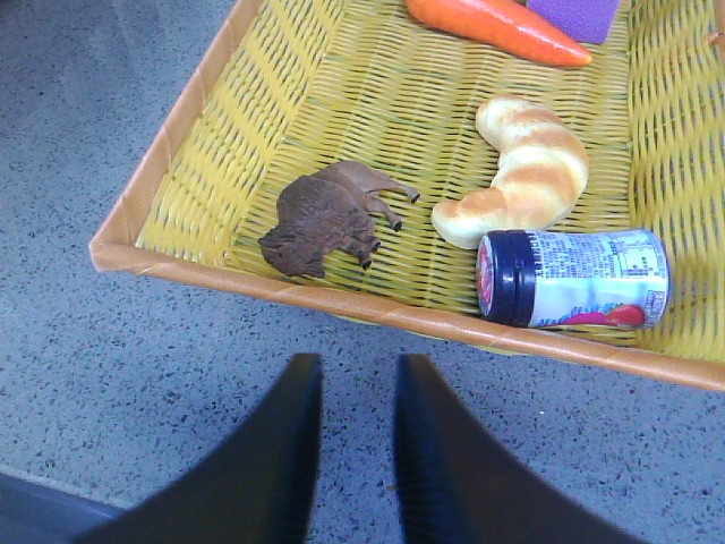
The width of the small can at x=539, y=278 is 4.3 centimeters.
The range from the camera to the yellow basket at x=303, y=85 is 37.1 centimeters.
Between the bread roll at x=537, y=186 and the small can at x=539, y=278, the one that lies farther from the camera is the bread roll.
